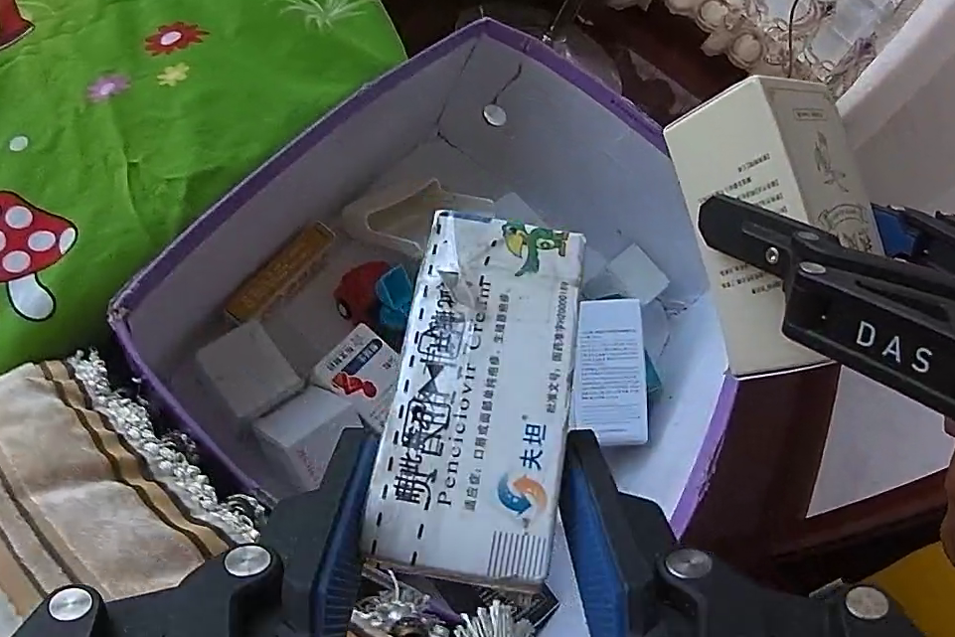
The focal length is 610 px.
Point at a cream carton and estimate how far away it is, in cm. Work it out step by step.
Position in the image: (481, 392)
Opposite edges: (395, 388), (569, 412)
Apparent span = sqrt((569 - 395)^2 + (412 - 388)^2) = 176 px
Physical span ≈ 3.2 cm
Distance = focal length * physical span / apparent span = 610 * 3.2 / 176 = 11.1 cm
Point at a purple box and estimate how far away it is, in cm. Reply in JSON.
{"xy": [294, 183], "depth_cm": 29.8}
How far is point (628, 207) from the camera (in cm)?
42.3
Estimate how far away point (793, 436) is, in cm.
110.9
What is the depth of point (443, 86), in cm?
40.1
